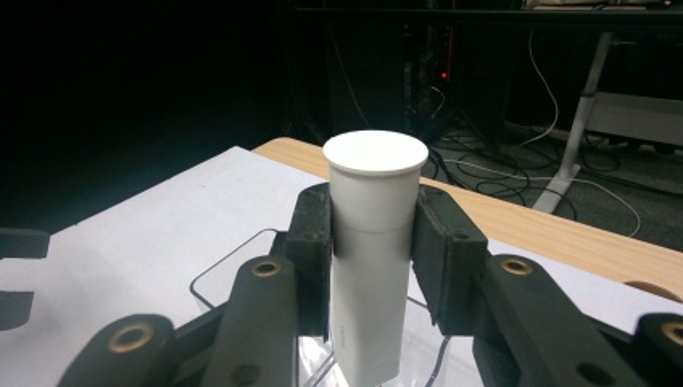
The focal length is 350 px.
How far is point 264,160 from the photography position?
533 millimetres

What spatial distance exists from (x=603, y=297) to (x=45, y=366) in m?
0.442

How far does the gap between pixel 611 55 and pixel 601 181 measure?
527 mm

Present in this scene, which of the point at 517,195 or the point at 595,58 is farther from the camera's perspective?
the point at 517,195

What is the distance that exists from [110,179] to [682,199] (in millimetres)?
1886

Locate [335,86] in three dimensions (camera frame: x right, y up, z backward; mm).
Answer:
(-22, 471, -1546)

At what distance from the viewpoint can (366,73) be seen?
1508mm

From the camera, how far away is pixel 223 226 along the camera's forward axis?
1.324 feet

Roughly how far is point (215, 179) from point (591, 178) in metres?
1.648

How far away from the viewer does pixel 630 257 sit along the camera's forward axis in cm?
33.5

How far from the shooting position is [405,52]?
1477 mm

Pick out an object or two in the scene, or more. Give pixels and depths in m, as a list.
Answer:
- tube (374,218): 0.086 m

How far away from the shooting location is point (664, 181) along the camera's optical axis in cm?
145.6

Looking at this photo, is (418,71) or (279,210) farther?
(418,71)

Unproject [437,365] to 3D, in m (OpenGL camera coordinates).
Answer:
(0.042, -0.074, -0.151)

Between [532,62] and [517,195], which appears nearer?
[517,195]

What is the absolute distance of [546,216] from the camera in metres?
0.396

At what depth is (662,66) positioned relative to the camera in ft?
3.973
